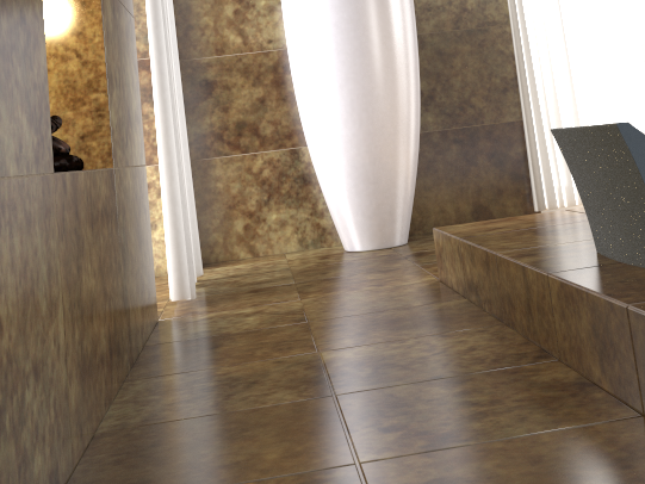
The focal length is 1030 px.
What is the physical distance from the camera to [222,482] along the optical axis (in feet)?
4.13

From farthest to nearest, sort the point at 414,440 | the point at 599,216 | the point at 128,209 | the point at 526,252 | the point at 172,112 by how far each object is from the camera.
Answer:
the point at 172,112 → the point at 128,209 → the point at 526,252 → the point at 599,216 → the point at 414,440

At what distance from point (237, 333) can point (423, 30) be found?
1861mm

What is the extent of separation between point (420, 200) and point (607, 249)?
2.14 metres

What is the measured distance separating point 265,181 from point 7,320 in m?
2.69

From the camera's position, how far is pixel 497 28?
3.77 metres

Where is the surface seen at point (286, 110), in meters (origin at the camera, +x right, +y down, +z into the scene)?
(-0.13, -0.46, 3.74)

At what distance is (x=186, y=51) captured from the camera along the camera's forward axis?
370cm

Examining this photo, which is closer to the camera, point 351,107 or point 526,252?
point 526,252

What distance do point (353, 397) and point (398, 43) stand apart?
1990 mm

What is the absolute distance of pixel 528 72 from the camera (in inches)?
147

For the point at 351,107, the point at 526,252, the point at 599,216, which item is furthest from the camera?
the point at 351,107

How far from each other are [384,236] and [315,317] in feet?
3.93

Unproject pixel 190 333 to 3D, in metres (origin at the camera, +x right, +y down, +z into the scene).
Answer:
(-0.28, 0.18, 2.31)

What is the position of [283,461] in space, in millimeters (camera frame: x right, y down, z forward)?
(-43, 242, 1302)

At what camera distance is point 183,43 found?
3692 mm

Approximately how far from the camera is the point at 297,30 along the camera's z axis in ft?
11.1

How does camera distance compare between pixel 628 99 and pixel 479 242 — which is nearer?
pixel 479 242

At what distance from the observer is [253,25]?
3704 mm

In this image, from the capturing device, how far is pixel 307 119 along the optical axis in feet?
11.3

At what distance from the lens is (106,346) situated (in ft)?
5.67

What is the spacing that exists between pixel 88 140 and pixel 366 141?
1.53 m

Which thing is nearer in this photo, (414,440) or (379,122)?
(414,440)
